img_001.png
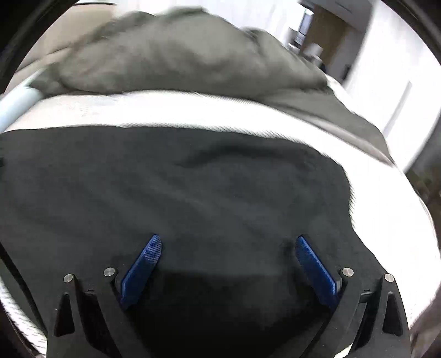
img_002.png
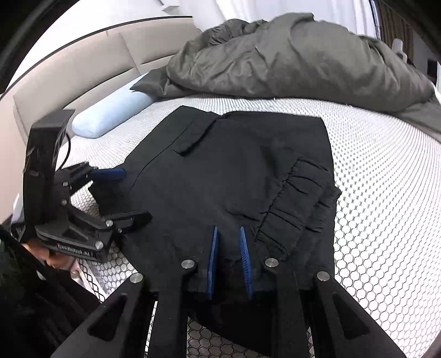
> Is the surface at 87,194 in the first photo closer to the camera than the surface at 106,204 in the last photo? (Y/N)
Y
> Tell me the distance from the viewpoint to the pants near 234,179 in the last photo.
17 centimetres
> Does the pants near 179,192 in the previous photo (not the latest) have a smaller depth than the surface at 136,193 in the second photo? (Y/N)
Y
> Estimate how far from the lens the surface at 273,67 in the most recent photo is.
37 centimetres
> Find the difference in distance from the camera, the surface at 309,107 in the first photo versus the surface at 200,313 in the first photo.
33 centimetres
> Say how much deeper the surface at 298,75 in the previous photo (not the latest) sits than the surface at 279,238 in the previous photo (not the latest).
28 centimetres
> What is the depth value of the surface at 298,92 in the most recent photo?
38 centimetres
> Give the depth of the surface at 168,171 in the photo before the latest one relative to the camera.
17 centimetres
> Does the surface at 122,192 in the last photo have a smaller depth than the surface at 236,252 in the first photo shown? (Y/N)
N
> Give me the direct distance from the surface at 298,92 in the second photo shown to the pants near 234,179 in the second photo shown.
39 centimetres
